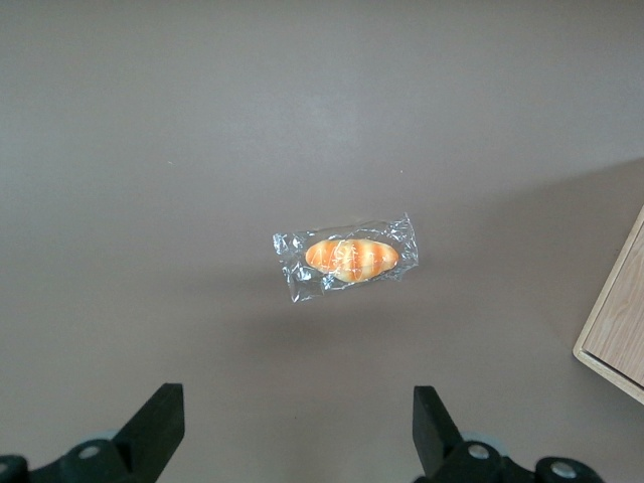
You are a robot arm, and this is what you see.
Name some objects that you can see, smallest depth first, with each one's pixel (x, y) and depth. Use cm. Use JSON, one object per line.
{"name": "light wooden box", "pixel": [611, 342], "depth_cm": 53.7}
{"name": "plastic wrapped bread", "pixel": [314, 263], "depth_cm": 56.1}

